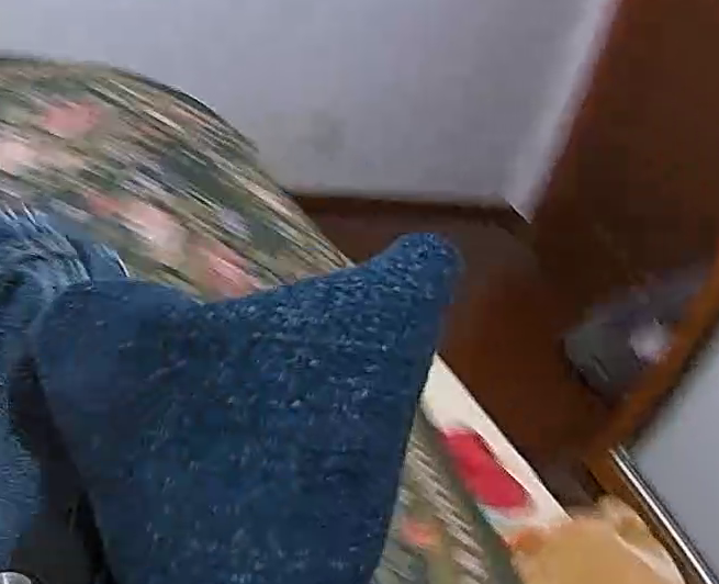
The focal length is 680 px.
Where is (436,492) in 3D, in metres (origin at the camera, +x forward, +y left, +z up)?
(0.430, -0.055, -0.129)

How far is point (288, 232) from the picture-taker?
0.62 meters

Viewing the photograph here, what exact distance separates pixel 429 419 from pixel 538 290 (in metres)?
1.61

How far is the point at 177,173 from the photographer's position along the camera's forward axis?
55.4cm

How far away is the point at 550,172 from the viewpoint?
2.18 meters

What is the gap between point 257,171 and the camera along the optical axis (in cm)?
69.8

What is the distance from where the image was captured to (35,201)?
0.46 metres

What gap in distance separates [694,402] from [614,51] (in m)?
1.22

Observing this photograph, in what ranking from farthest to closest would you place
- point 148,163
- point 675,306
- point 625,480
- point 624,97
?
point 624,97 → point 675,306 → point 625,480 → point 148,163

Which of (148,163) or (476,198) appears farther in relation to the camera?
(476,198)

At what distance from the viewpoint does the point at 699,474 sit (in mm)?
1145

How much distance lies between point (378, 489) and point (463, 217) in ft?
7.32

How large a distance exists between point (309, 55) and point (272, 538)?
1638 millimetres

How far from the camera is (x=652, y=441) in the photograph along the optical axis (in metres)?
1.24

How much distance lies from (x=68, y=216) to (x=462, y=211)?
189.8 centimetres

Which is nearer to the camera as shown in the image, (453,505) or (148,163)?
(453,505)

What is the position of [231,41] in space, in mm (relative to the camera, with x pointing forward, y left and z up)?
(1455, 274, 577)

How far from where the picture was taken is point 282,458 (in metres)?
0.08

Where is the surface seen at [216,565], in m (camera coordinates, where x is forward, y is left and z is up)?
(0.073, 0.015, -0.032)

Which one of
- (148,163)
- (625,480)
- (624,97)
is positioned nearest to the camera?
(148,163)

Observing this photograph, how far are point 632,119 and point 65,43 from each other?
1.60 metres

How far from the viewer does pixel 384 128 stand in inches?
73.58
